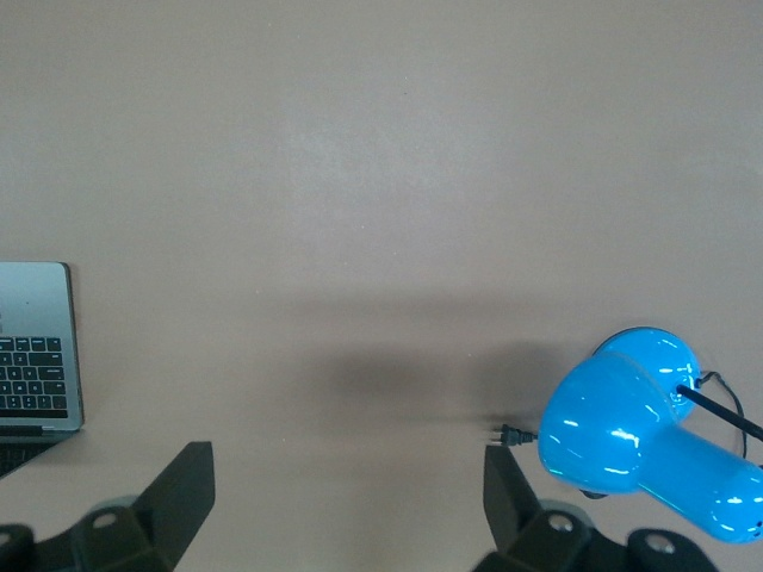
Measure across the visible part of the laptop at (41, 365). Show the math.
True span: about 22.6 cm
Endpoints: (41, 262), (41, 452)
Span in pixels = 452 - 262 = 190 px
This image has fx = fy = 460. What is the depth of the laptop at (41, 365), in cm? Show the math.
Depth = focal length * true span / span in pixels = 460 * 22.6 / 190 = 54.7 cm
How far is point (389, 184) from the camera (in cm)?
53.5
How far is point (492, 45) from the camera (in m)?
0.51
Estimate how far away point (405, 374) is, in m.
0.57
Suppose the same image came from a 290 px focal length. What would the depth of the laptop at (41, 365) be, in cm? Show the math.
Depth = focal length * true span / span in pixels = 290 * 22.6 / 190 = 34.5 cm
